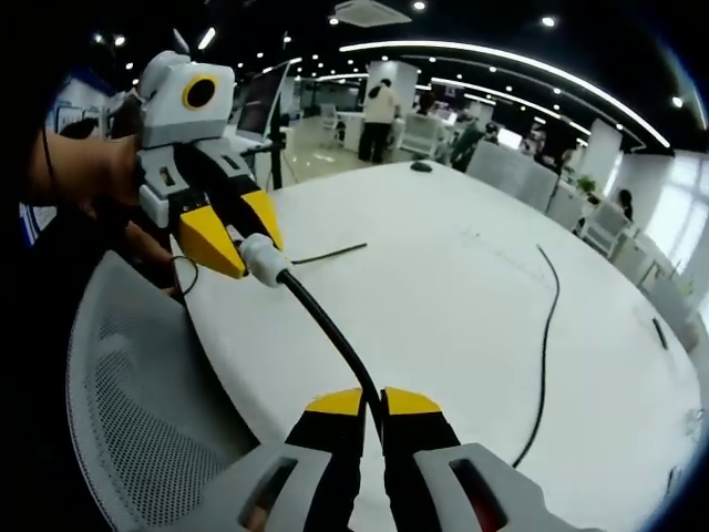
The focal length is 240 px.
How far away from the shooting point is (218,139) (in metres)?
0.151

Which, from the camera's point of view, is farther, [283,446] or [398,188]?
[398,188]

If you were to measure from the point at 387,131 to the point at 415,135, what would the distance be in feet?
2.534

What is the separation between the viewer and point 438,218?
58.0cm

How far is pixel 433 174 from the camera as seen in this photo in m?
0.909

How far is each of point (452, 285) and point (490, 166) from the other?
0.901 m

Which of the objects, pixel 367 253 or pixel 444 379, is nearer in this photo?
pixel 444 379

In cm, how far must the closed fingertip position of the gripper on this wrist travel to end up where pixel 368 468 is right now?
14.0

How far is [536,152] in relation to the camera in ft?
6.582

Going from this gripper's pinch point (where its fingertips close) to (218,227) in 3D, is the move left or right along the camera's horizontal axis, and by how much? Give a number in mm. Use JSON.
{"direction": "left", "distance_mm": 88}

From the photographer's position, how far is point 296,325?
0.988 ft

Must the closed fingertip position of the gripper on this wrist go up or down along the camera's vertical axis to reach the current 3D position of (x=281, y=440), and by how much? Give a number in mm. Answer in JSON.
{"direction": "down", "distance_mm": 109}

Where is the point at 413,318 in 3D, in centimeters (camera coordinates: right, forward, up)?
(7.1, 33.0, -6.2)

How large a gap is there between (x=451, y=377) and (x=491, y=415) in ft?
0.249

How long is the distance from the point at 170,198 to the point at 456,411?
1.080 ft

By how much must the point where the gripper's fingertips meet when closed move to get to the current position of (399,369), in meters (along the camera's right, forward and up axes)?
(0.038, 0.142, -0.053)

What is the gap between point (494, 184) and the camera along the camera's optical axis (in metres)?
0.946

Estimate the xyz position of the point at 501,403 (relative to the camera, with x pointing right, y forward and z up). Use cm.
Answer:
(17.5, 23.0, -16.5)

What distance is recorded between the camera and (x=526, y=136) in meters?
2.152

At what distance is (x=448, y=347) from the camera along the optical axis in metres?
0.296

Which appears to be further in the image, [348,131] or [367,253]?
[348,131]

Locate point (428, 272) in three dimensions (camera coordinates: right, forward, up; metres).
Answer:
(0.114, 0.413, 0.006)

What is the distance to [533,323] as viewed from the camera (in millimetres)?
339

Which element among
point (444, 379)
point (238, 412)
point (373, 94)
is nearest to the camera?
point (238, 412)

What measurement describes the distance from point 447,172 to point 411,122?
74.87 inches

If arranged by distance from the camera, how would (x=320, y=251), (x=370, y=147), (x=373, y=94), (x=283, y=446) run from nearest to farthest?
(x=283, y=446) → (x=320, y=251) → (x=373, y=94) → (x=370, y=147)

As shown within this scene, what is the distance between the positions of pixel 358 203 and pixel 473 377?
0.489m
